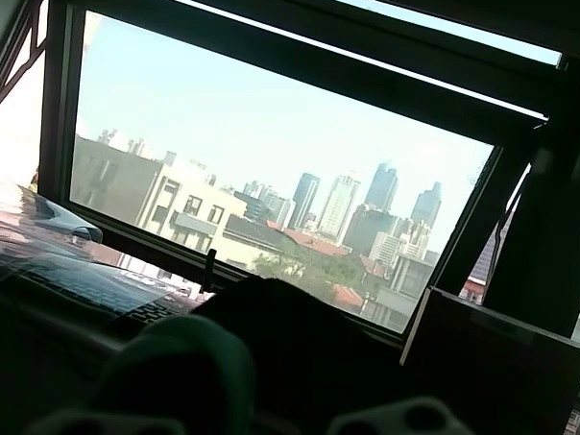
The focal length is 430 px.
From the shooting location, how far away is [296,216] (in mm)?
984

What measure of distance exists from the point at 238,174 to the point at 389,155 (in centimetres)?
33.4

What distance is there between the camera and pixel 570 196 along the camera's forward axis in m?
0.677

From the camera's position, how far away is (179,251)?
102.2 cm

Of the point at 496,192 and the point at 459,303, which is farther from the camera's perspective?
the point at 496,192

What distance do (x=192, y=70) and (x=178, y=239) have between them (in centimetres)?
38.2

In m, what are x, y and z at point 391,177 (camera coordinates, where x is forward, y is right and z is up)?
(0.930, 0.220, 0.087)

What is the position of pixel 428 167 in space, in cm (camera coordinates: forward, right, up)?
(90.9, 29.4, 10.6)

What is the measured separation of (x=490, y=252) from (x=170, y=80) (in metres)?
0.771

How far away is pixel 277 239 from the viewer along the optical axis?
1001 mm

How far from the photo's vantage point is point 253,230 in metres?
1.002

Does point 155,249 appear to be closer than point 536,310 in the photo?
No

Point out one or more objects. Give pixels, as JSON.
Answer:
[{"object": "window", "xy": [274, 153]}]

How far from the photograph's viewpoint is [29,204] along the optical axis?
786 mm

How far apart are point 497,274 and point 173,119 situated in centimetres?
72.2

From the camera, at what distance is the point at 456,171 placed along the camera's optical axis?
0.901m

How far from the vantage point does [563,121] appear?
0.690 m
